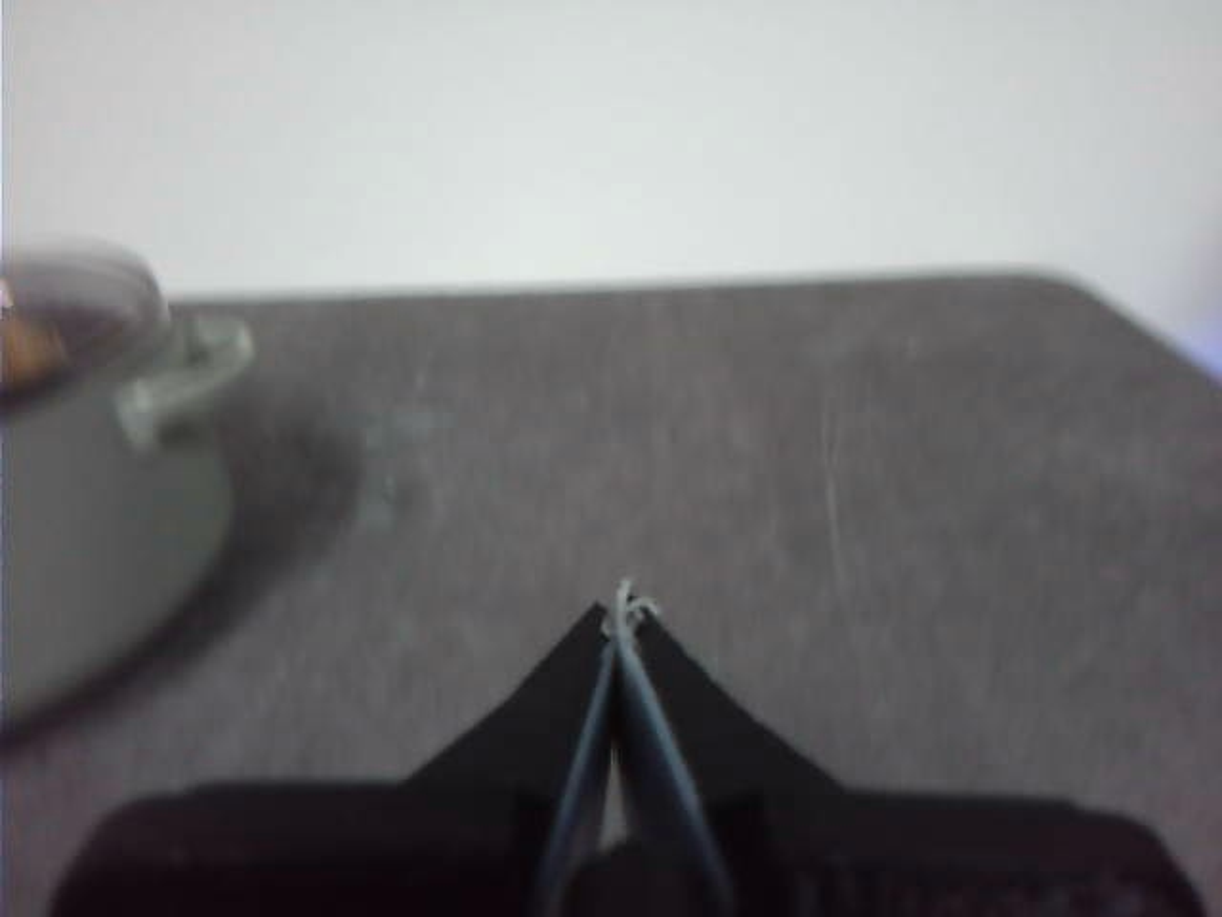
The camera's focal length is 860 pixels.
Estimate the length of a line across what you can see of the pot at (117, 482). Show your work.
Actual size ~ 17.4 cm
Edges: (126, 256), (126, 650)
Size in the image = 650 - 256 = 394 px
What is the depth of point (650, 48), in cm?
66.1
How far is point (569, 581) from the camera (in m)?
0.41
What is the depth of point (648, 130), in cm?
69.2
